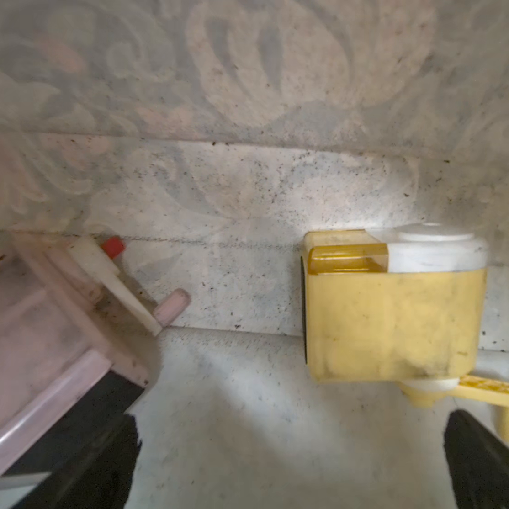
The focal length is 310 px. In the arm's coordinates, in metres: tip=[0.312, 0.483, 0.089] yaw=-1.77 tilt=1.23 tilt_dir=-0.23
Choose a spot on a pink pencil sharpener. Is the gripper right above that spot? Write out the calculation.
Pink pencil sharpener: at (0, 351)
Where the gripper would land: (275, 484)
Error right in the picture ~ -0.109 m
Error up in the picture ~ 0.027 m
Picture right, in the arm's axes = (cos(yaw), sin(yaw)) = (cos(-1.77), sin(-1.77)) = (-0.198, -0.980)
Picture up, in the arm's axes = (-sin(yaw), cos(yaw)) = (0.980, -0.198)
Move = error right * picture right + error up * picture up = -0.109 * (-0.198, -0.980) + 0.027 * (0.980, -0.198) = (0.048, 0.101) m
New position = tip + move = (0.312, 0.483) + (0.048, 0.101) = (0.360, 0.584) m
Length of the move = sqrt(0.048**2 + 0.101**2) = 0.112 m
Lined up (within 0.02 m)? 0.112 >= 0.02, so no
